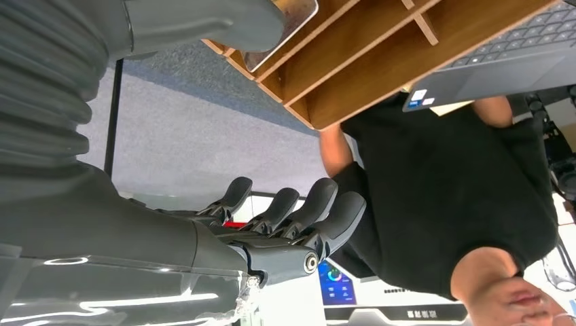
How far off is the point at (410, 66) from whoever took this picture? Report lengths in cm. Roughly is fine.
about 16 cm

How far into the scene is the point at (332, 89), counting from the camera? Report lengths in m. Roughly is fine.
about 0.20 m

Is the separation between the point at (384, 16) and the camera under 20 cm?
yes

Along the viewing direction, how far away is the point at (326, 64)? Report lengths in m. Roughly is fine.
about 0.17 m

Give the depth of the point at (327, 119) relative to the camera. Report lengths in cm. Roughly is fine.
about 20 cm

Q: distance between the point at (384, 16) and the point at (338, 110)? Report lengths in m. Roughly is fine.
about 0.06 m

